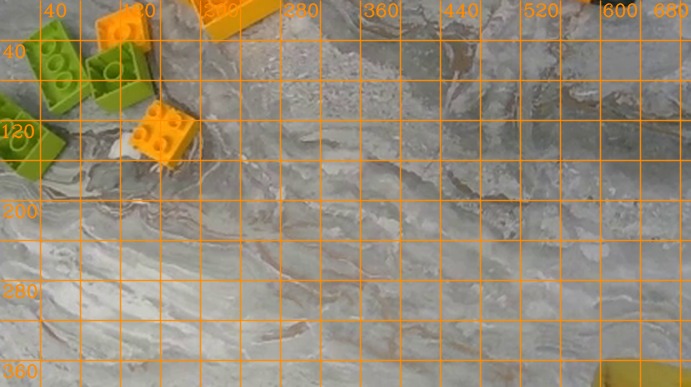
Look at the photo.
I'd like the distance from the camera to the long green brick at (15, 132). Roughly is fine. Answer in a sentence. Measured from the camera, the long green brick at (15, 132) is 389 millimetres away.
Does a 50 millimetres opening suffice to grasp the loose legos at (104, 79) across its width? yes
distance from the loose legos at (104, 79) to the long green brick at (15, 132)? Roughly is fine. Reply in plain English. Straight-line distance, the loose legos at (104, 79) to the long green brick at (15, 132): 63 millimetres.
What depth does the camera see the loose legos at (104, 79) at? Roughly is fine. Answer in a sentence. From where the picture was taken, the loose legos at (104, 79) is about 391 millimetres away.
